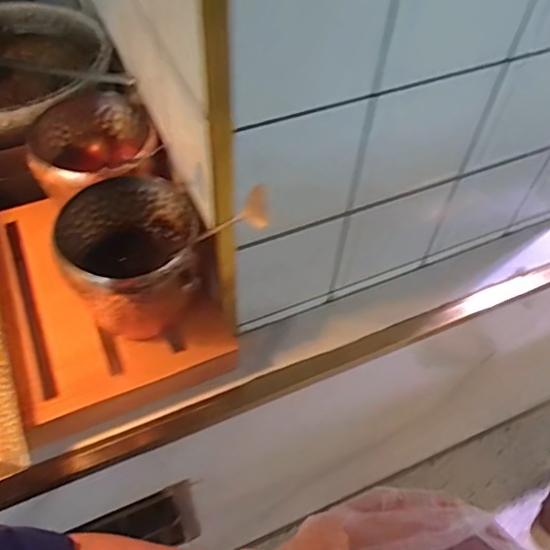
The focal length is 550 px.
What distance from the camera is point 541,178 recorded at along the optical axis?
735 millimetres

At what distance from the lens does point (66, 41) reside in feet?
2.71

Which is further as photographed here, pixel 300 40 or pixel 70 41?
pixel 70 41

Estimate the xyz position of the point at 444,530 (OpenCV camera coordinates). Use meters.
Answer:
(0.089, 0.134, 0.287)

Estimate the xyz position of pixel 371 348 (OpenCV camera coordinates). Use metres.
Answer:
(0.123, 0.093, 0.692)

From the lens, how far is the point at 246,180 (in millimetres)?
492

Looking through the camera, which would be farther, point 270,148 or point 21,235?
point 21,235

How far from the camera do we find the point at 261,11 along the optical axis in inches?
14.76

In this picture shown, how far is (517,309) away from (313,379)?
1097 mm

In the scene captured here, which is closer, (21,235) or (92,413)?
(92,413)

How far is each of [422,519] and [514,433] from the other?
1.38m

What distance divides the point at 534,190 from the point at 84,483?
0.69m

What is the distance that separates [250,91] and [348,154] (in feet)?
0.46

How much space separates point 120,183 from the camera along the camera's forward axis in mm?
616

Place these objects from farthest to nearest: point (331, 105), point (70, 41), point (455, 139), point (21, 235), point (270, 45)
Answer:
point (70, 41) → point (21, 235) → point (455, 139) → point (331, 105) → point (270, 45)

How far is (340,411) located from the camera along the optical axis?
4.596 ft

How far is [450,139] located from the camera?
1.891 ft

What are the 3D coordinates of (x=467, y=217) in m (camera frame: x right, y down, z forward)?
(0.256, -0.077, 0.728)

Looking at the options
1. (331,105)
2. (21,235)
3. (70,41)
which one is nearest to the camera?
(331,105)

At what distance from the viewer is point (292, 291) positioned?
2.292ft

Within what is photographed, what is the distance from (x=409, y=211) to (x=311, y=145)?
8.22 inches

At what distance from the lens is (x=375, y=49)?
0.44 metres

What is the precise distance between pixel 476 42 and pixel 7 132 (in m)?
0.54
